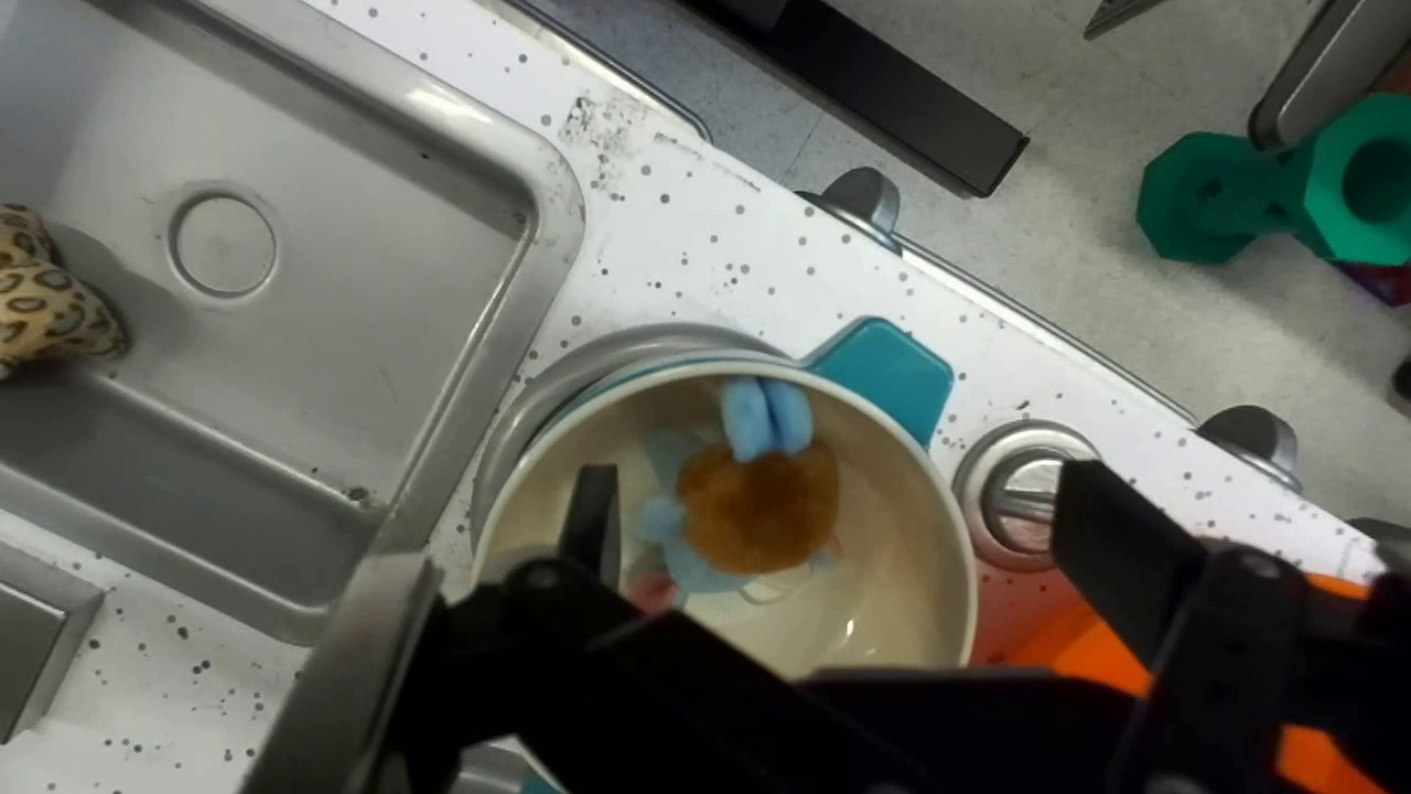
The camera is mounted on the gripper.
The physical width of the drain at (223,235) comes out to 4.0 centimetres.
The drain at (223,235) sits 31.6 centimetres from the camera.
